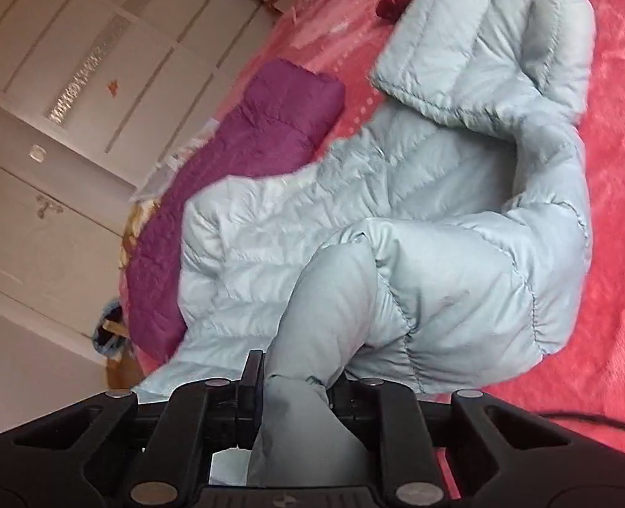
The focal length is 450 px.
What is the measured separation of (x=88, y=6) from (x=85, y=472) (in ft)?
8.77

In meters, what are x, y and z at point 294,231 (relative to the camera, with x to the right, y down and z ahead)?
(-0.019, -0.023, 0.468)

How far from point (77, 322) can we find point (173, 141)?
1264 millimetres

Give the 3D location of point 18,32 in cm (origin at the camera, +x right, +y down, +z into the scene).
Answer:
(-159.7, -123.0, 187.7)

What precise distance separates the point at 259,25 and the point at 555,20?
8.013ft

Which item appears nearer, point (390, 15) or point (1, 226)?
point (390, 15)

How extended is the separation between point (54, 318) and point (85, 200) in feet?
2.48

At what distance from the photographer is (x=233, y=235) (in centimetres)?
51.6

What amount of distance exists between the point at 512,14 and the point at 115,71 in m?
2.30

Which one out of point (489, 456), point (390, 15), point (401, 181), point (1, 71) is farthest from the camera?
point (1, 71)

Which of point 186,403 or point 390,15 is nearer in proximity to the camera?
point 186,403

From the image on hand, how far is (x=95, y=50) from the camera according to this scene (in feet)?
6.76

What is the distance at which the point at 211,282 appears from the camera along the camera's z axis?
53.0cm

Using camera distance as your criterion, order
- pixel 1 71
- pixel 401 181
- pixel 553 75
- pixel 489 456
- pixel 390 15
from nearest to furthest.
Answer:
1. pixel 489 456
2. pixel 553 75
3. pixel 401 181
4. pixel 390 15
5. pixel 1 71

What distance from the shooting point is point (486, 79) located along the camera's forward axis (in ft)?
1.10

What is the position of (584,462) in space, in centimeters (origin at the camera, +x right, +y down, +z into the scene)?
(4.4, 3.3, 5.8)

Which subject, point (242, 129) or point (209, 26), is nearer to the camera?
point (242, 129)

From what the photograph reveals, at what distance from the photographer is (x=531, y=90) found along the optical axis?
29.5cm

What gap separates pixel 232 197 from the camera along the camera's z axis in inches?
21.03

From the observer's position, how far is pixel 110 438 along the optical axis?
7.3cm

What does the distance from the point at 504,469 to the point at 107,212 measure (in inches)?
108.01

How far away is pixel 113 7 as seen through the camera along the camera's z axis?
205.7 centimetres

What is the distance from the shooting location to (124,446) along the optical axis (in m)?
0.08
